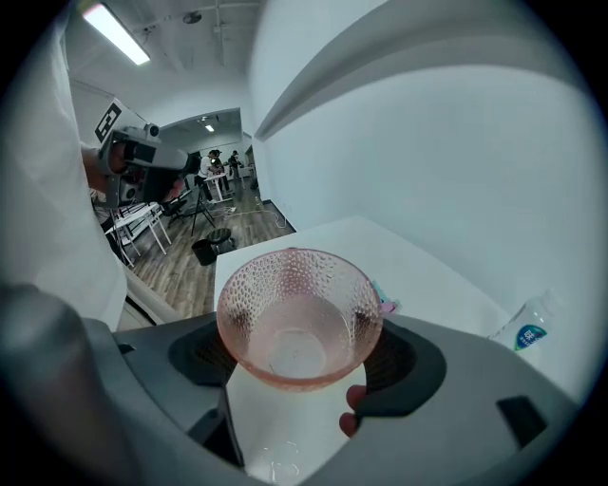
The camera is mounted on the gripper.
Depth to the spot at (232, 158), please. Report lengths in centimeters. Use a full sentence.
In camera coordinates, the spot at (232, 158) has a depth of 390.0 centimeters.
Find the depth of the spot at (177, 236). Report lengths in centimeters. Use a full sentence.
The range from the camera to the spot at (177, 236) is 224.3 centimeters.
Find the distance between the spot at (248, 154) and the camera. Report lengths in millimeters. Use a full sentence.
Relative to the camera, the spot at (248, 154) sits at a depth of 4147 millimeters.
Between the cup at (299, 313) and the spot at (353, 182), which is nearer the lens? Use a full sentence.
The nearer to the camera, of the spot at (353, 182) and the cup at (299, 313), is the cup at (299, 313).
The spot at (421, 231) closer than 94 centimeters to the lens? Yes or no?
yes
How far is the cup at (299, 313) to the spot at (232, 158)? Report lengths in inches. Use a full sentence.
The distance of the cup at (299, 313) from the spot at (232, 158) is about 200.0 inches.
